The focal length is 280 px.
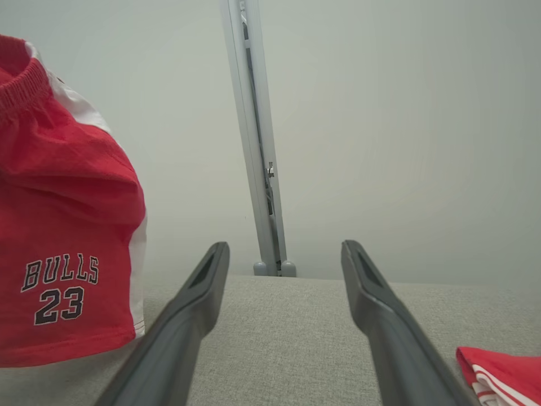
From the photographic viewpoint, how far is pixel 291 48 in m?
0.560

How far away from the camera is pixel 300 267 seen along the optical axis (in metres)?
0.701

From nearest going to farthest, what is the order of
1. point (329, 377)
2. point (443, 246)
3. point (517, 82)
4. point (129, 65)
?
point (329, 377), point (517, 82), point (443, 246), point (129, 65)

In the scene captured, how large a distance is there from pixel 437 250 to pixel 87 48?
0.927m

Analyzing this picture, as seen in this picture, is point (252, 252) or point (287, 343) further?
point (252, 252)

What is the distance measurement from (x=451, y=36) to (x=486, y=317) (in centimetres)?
45.4

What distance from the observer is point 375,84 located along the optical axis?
0.531m

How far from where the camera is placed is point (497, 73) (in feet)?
1.521

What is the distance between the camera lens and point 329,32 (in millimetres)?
531

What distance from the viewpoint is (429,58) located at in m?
0.491

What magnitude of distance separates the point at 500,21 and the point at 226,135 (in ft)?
1.757

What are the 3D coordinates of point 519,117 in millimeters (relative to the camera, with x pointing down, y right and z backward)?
(-150, 434, -469)

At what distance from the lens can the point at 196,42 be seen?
0.608 metres

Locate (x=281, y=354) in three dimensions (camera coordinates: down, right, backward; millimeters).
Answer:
(146, 10, -257)

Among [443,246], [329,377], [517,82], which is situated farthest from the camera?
[443,246]

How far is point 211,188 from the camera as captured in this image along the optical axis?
701 millimetres

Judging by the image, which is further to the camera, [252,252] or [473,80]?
[252,252]

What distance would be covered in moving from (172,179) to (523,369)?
2.371 feet

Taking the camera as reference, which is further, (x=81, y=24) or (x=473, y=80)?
(x=81, y=24)

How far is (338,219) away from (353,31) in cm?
36.3

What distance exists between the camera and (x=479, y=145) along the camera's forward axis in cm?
50.1

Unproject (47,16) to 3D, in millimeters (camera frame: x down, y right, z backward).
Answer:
(-450, -538, -698)

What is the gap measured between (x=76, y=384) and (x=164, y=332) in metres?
0.281
